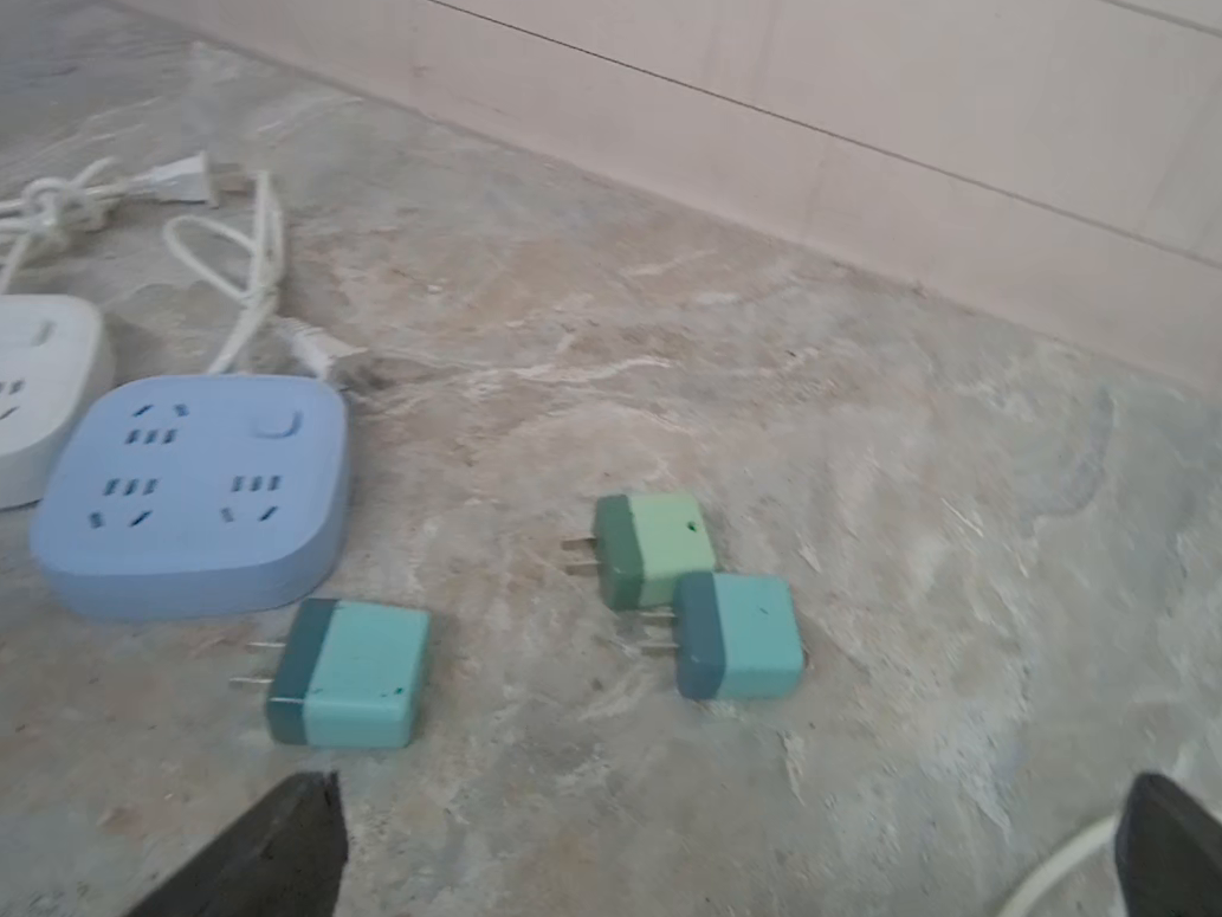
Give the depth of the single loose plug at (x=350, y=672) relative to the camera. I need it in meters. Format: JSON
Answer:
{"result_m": 0.269}
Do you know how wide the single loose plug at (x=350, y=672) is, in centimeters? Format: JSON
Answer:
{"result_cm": 4.7}
